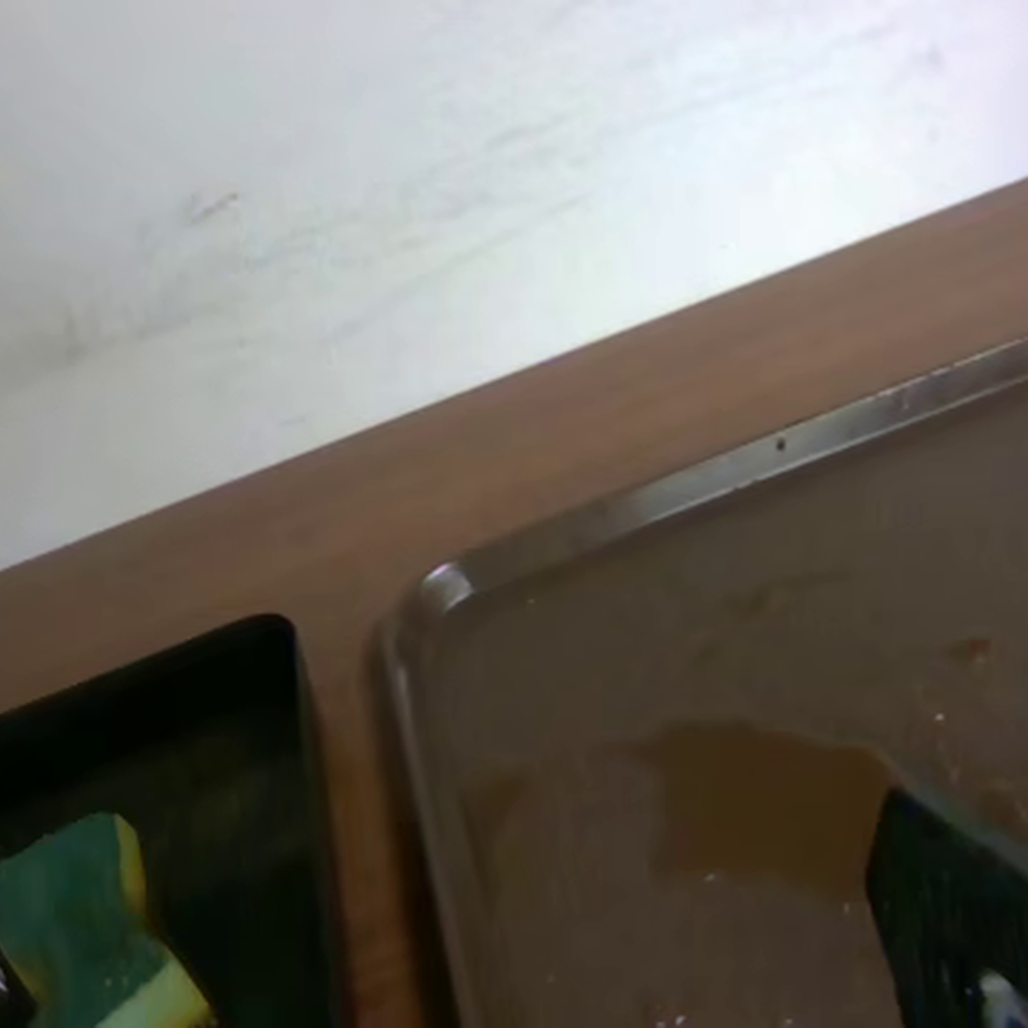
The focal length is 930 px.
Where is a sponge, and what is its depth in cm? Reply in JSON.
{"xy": [61, 898], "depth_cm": 30.8}
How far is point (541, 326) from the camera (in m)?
0.620
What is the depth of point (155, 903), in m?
0.329
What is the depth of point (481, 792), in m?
0.324
